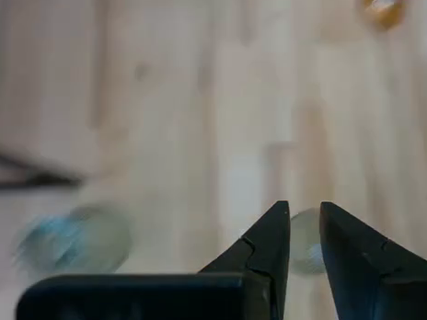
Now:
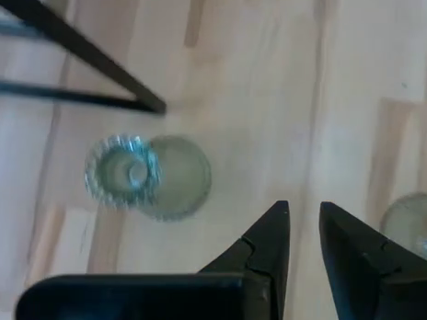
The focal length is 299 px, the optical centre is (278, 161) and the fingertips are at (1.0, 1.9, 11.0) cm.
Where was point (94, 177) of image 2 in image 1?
[23, 257]
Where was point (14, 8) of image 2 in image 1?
out of view
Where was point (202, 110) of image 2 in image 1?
[116, 178]
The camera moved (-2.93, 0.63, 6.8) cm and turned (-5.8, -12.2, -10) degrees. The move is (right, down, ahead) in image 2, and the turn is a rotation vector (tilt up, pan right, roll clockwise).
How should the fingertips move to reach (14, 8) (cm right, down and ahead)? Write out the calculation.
Match in image 1: out of view, so can't triangulate
Depth by eye ~ 9.9 cm
Right of the camera = (x - centre x) * depth / focal length = (14 - 278) * 9.9 / 299 = -8.7 cm
Down from the camera = (y - centre y) * depth / focal length = (8 - 161) * 9.9 / 299 = -5.1 cm
Offset = (right, down, depth) - fingertips = (-8.7, -5.1, 9.9) - (1.0, 1.9, 11.0) = (-9.7, -7.0, -1.1) cm
Is that point where the fingertips would close? no
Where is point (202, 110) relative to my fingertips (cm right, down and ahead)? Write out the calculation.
Match in image 1: (116, 178)
Lens distortion: small
Without the rotation = (116, 178) rotated by (5.8, 12.2, 10) degrees = (192, 127)
Disparity in y = 127 - 110 = 17 px
Pixels from centre = 127 - 161 = -34 px
Depth = (focal length * move down - pixels from centre * move ahead) / disparity = (299 * 0.63 - (-34) * 6.8) / 17 = (188.37 - (-231.2)) / 17 = 419.57 / 17 = 24.7 cm
Right of the camera = (x - centre x) * depth / focal length = (202 - 278) * 24.7 / 299 = -6.3 cm
Down from the camera = (y - centre y) * depth / focal length = (110 - 161) * 24.7 / 299 = -4.2 cm
Offset = (right, down, depth) - fingertips = (-6.3, -4.2, 24.7) - (1.0, 1.9, 11.0) = (-7.3, -6.1, 13.7) cm
Is that point where the fingertips would close? no
